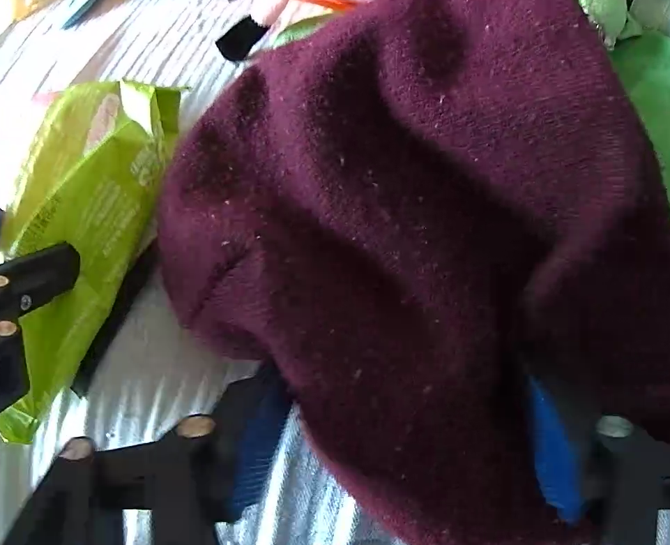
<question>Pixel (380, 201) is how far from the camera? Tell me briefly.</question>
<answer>The estimated depth of pixel (380, 201) from the camera is 10.6cm.</answer>
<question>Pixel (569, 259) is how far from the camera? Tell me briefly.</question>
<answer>The estimated depth of pixel (569, 259) from the camera is 9.3cm.</answer>
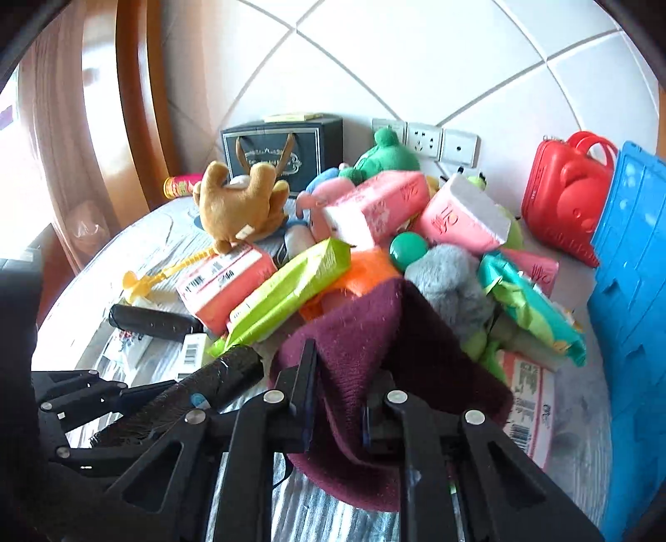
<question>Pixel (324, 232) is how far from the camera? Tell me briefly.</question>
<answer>The estimated depth of pixel (324, 232) from the camera is 35.8cm.</answer>
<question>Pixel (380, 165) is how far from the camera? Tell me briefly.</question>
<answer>The estimated depth of pixel (380, 165) from the camera is 37.6cm.</answer>
